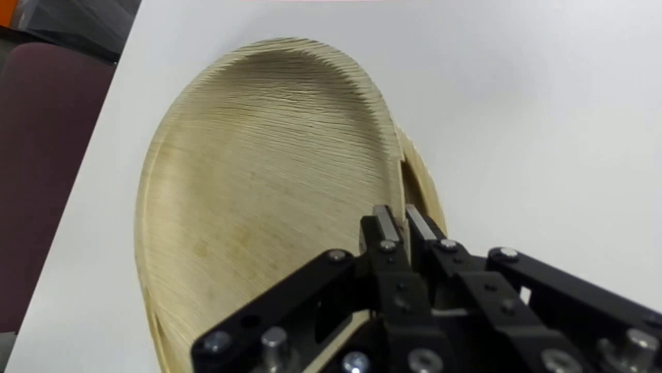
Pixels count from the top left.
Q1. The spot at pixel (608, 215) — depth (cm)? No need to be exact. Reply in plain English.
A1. The spot at pixel (608, 215) lies at roughly 18 cm from the camera.

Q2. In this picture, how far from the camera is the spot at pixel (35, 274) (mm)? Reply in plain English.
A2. Relative to the camera, the spot at pixel (35, 274) sits at a depth of 571 mm.

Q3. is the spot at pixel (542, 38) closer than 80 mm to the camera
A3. No

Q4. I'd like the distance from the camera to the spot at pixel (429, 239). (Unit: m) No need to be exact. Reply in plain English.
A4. Seen from the camera, the spot at pixel (429, 239) lies at a depth of 0.13 m.

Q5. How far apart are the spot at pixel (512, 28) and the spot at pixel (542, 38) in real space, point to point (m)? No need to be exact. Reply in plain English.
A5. The real-world distance between the spot at pixel (512, 28) and the spot at pixel (542, 38) is approximately 0.02 m.

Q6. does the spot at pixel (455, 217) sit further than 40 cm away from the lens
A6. No

